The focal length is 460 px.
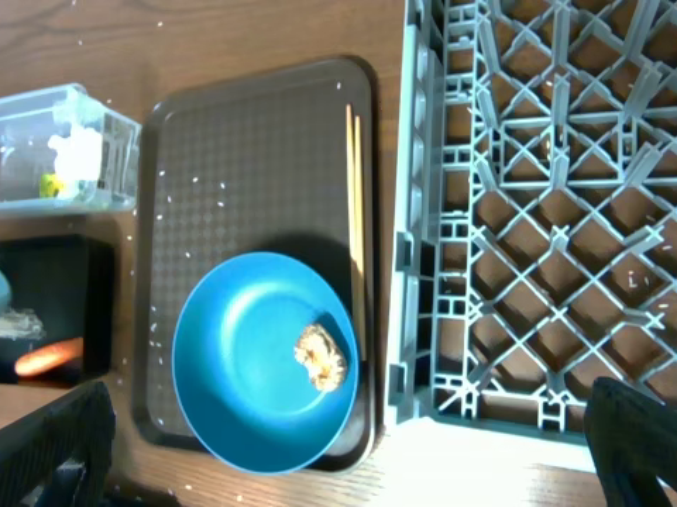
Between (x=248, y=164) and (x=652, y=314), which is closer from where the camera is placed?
(x=652, y=314)

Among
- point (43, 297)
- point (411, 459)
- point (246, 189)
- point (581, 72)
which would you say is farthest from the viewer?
point (43, 297)

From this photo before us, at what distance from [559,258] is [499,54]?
0.180 metres

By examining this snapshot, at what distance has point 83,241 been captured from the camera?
56.0 cm

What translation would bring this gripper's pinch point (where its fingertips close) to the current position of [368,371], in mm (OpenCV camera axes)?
(26, 75, 329)

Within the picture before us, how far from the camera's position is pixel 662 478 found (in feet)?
0.226

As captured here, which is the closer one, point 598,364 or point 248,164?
point 598,364

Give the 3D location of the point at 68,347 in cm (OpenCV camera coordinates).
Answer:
(-32.9, 11.5, 56.7)

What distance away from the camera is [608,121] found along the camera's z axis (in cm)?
35.9

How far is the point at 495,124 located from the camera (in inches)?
15.00

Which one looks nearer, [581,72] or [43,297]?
[581,72]

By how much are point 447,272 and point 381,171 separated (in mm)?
121

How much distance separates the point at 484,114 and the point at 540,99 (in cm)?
6.5

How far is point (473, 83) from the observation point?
0.409 m

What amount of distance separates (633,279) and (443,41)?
26.1cm

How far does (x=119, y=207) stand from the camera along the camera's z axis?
570mm

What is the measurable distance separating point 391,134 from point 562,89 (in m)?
0.169

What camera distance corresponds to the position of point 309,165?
1.566 feet

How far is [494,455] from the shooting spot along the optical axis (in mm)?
378

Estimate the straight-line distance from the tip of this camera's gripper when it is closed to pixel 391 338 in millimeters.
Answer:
235

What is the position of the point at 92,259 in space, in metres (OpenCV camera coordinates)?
(-0.293, 0.007, 0.554)

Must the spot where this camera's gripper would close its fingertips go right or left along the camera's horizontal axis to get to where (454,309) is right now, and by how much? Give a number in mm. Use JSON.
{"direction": "right", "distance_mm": 99}

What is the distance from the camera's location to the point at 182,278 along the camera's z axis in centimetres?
53.1

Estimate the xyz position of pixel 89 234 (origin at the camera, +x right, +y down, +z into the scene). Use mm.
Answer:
(-324, -25, 604)

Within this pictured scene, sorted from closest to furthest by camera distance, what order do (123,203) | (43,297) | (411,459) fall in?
(411,459) < (123,203) < (43,297)

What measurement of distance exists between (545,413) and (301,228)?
0.279 metres

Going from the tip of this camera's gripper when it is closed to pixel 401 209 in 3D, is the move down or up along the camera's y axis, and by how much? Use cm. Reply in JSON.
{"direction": "up", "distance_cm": 6.7}
